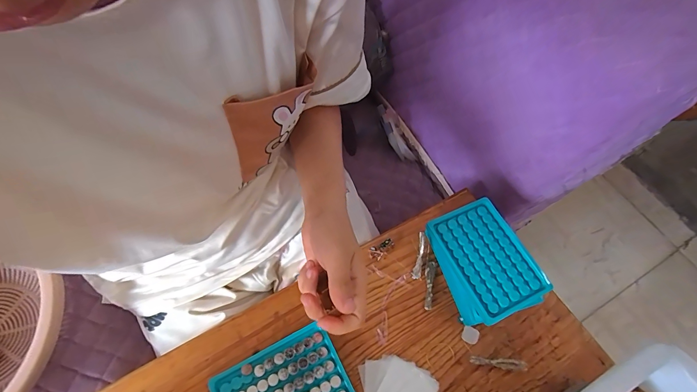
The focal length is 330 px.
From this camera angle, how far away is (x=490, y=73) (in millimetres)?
453

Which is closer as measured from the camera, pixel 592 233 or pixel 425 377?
pixel 425 377

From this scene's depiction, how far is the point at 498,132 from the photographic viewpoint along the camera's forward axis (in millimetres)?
464

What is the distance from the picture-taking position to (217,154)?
0.965ft

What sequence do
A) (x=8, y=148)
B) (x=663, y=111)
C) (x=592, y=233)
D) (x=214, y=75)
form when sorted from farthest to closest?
(x=592, y=233)
(x=663, y=111)
(x=214, y=75)
(x=8, y=148)

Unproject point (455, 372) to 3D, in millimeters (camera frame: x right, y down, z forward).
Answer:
(127, 208, 387)

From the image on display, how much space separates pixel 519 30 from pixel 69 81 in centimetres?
44.8

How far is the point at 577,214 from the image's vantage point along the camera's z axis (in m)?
1.142

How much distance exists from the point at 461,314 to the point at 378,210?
0.218 meters

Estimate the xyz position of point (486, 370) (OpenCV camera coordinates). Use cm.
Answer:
(16.3, 20.6, 38.7)

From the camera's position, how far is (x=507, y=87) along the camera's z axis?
434 mm

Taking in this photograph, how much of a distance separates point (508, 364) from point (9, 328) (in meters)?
0.649

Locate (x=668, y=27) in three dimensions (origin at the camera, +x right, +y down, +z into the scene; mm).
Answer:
(315, -166, 323)

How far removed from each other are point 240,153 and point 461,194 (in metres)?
0.333

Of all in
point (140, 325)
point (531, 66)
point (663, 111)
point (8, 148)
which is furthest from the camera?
point (140, 325)

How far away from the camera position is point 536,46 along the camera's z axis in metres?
0.386

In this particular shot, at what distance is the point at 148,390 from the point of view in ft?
1.167

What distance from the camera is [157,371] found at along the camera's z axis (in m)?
0.361

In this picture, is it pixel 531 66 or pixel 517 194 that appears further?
pixel 517 194

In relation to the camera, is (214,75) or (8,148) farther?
(214,75)

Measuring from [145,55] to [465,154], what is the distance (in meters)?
0.459

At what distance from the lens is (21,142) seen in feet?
0.627

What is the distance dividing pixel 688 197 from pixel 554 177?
1173mm
